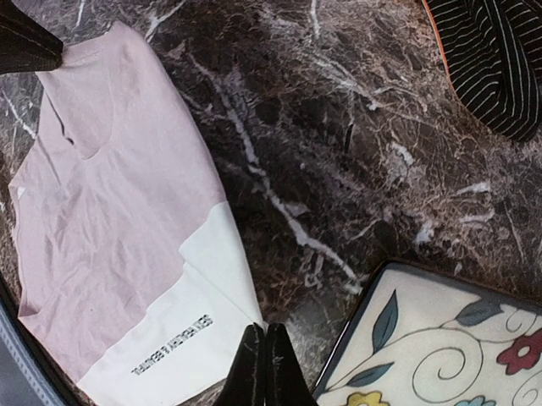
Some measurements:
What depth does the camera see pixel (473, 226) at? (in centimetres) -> about 13.5 cm
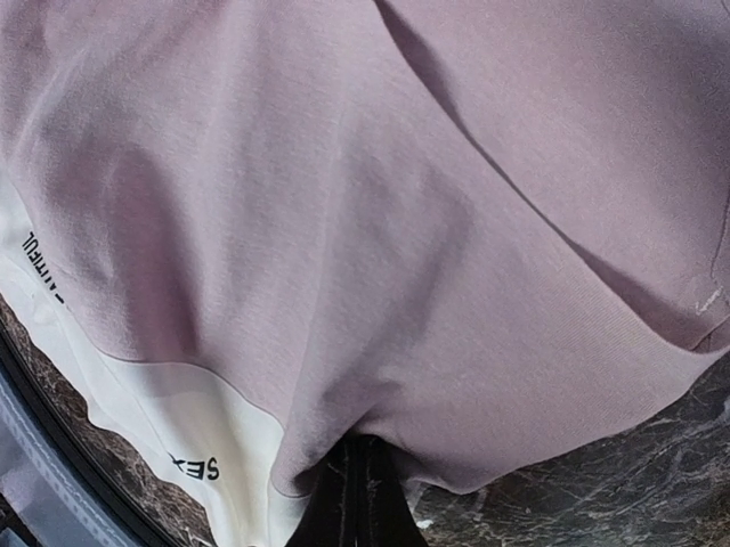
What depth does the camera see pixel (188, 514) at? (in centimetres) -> about 13.8 cm
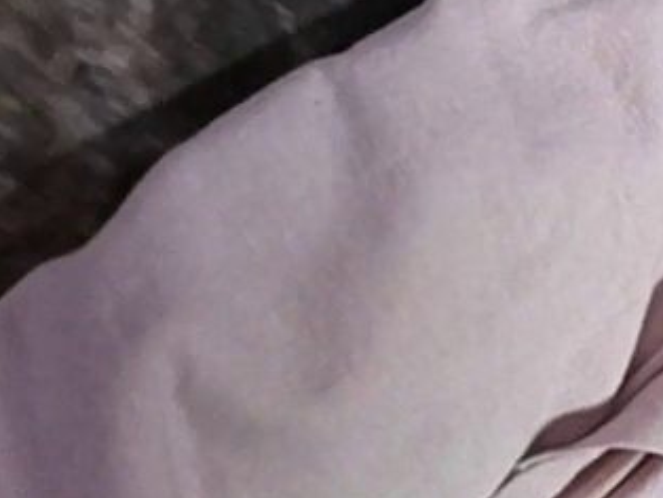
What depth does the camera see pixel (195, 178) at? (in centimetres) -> about 7.3 cm
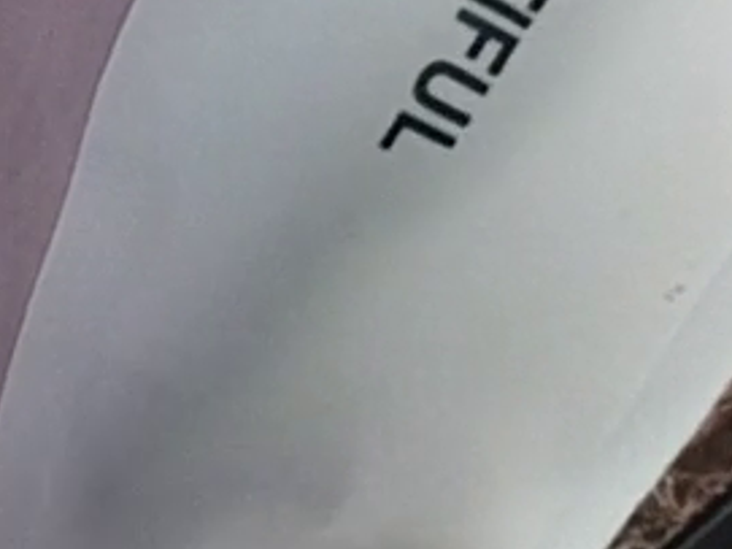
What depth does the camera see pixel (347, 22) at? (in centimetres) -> about 9.2 cm
